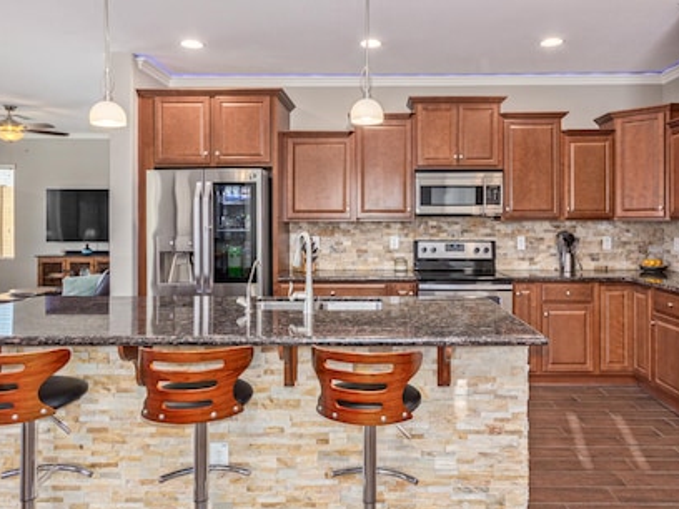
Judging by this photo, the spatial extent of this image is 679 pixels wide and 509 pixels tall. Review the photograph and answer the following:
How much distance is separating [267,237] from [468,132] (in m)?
1.95

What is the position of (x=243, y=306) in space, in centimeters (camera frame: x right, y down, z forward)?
(-46, 25, 265)

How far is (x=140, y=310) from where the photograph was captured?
8.56 ft

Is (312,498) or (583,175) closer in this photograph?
(312,498)

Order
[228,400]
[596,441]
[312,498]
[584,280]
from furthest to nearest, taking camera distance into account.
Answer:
1. [584,280]
2. [596,441]
3. [312,498]
4. [228,400]

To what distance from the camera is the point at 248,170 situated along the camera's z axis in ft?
14.0

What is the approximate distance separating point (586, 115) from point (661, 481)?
3.30 metres

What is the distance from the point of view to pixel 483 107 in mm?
4481

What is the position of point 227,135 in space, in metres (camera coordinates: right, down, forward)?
(-0.92, -0.99, 4.41)

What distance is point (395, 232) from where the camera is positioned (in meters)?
4.98

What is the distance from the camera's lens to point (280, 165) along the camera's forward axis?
462 cm

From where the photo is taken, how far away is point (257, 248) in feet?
14.0

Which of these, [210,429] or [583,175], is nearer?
[210,429]

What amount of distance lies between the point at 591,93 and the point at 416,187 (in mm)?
1948

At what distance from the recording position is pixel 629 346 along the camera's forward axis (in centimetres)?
431

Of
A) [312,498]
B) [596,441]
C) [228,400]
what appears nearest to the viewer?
[228,400]

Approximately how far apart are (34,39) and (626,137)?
4.72m

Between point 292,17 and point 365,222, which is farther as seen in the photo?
point 365,222

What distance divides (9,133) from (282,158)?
11.0 ft

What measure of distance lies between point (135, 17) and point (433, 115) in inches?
95.1

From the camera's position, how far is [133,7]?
3.30 metres

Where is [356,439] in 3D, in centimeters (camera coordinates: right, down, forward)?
(8, 81, 240)

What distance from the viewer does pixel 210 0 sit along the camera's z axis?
319 cm
